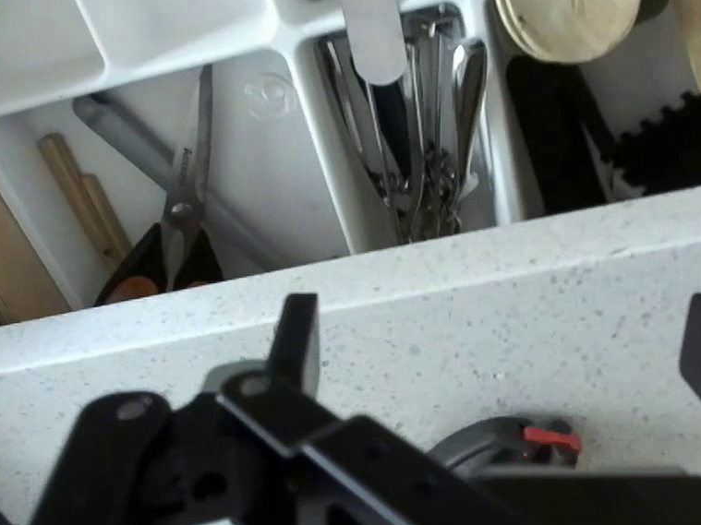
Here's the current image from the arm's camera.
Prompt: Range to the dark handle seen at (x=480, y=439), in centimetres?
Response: 31.4

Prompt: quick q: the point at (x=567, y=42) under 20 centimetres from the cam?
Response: nope

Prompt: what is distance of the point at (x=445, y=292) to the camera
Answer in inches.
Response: 11.1

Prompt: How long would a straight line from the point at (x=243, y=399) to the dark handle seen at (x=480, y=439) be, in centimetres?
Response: 22.5

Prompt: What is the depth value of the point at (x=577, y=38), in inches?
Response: 11.5

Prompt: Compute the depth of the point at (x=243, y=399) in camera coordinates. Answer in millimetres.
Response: 112

